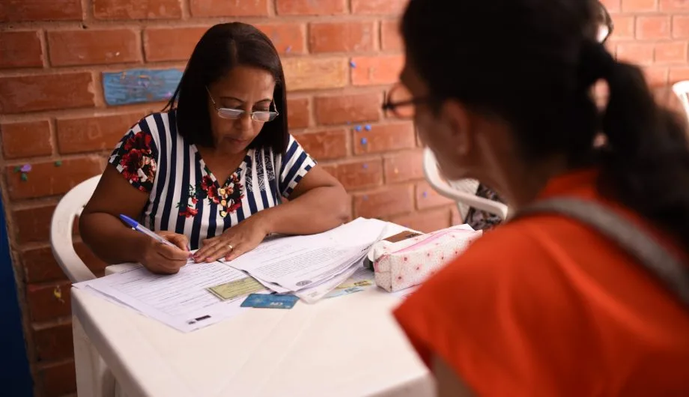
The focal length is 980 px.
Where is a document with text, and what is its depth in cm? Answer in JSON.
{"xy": [172, 294], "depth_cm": 152.4}
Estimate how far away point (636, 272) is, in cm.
98.3
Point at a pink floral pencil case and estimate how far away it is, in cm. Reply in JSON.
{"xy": [419, 256], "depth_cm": 152.9}
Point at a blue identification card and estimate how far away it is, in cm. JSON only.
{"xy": [270, 301], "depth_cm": 148.0}
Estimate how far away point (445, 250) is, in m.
1.565
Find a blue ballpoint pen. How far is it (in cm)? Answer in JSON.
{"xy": [144, 230], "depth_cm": 162.5}
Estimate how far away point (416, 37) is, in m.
1.090
